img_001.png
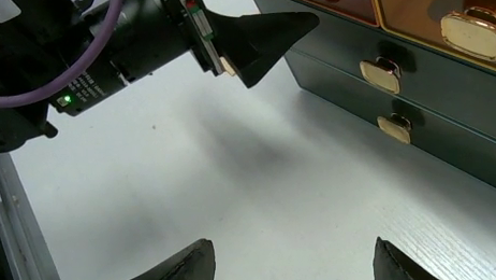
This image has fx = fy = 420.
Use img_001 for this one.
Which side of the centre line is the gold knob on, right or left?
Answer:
Right
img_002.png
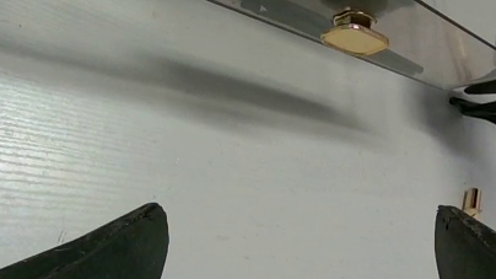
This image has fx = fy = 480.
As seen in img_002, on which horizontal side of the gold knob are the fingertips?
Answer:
Left
